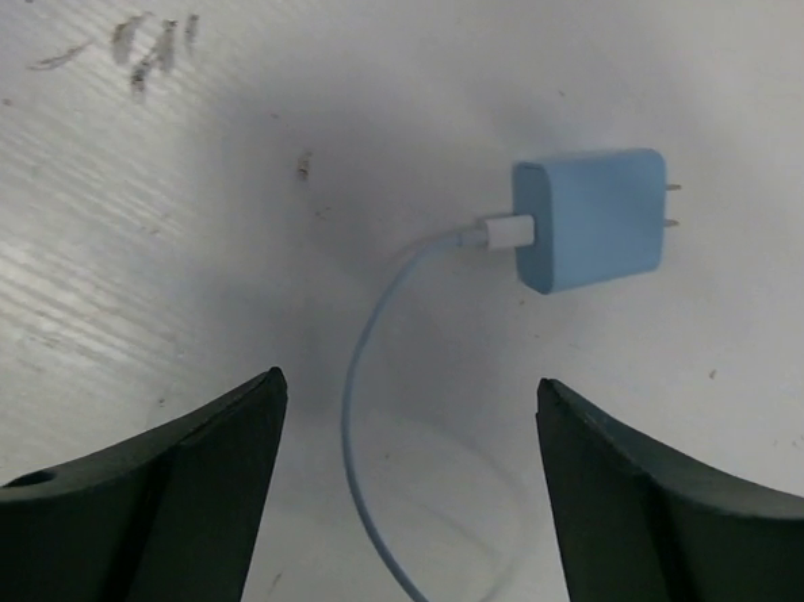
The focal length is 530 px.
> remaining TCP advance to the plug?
Around 5.2 cm
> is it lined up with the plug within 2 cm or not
No
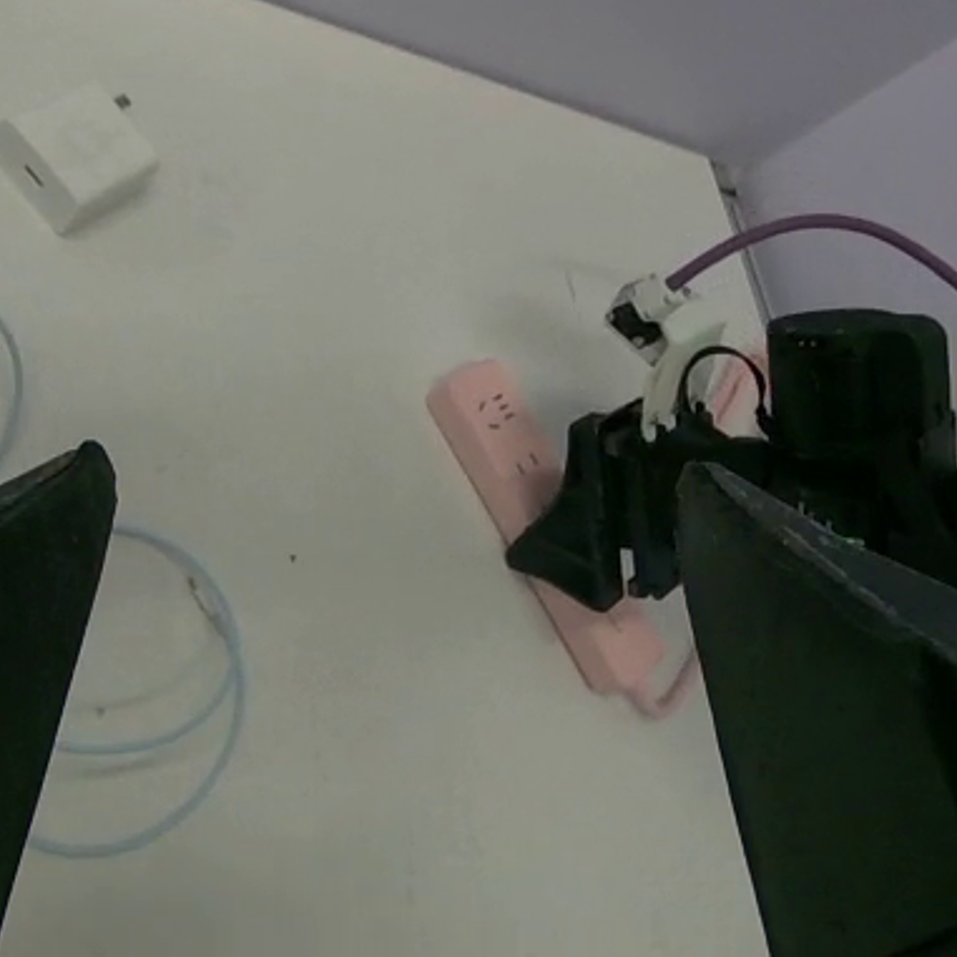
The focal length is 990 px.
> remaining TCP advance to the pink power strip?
Around 26.7 cm
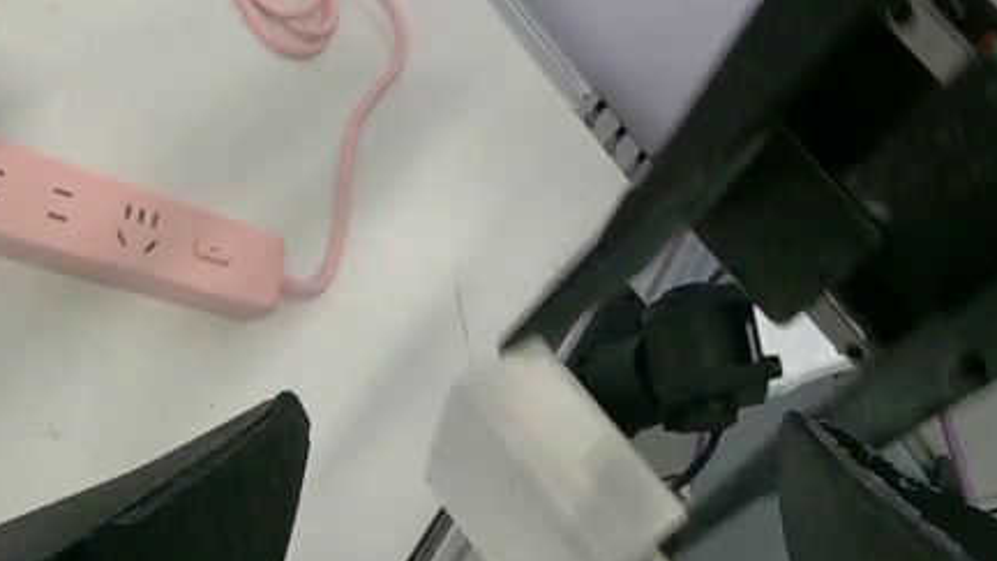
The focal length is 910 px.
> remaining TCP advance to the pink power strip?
Around 20.6 cm
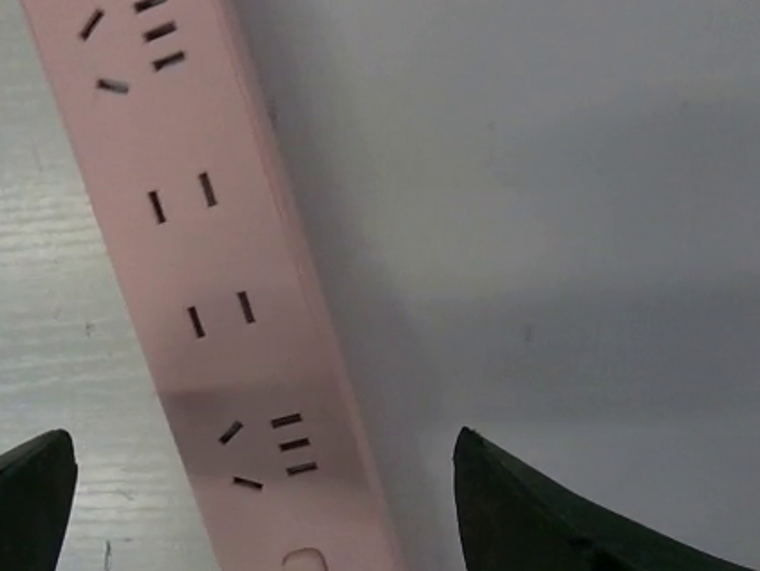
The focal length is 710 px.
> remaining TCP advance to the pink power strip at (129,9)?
Around 7.6 cm
